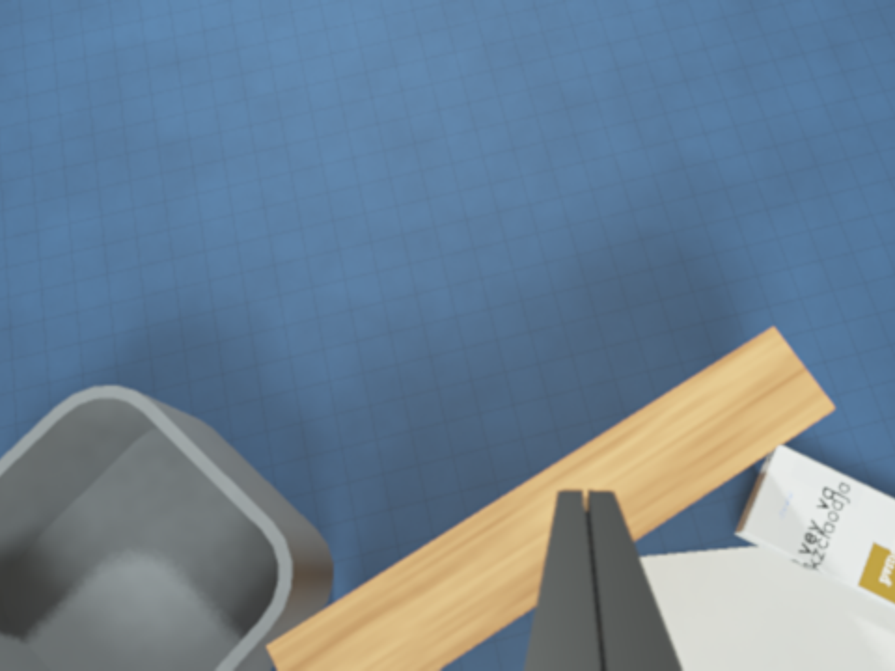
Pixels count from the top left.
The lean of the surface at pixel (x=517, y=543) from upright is 90 deg.
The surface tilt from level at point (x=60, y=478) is 90 deg.
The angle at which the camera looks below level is 72 deg.
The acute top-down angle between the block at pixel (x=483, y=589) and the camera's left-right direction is 30 deg.
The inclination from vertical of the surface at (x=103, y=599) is 90 deg.
